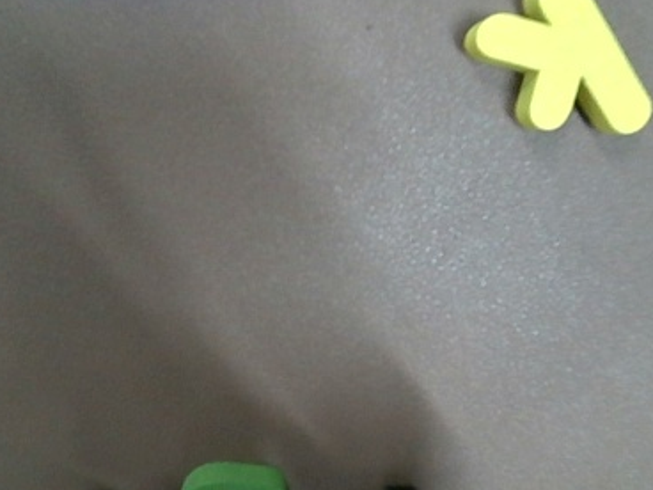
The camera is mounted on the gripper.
the surface at (579, 386) depth value ... 5.8 inches
the surface at (377, 260) camera range ... 5.5 inches
distance from camera to the surface at (263, 119) ... 5.2 inches
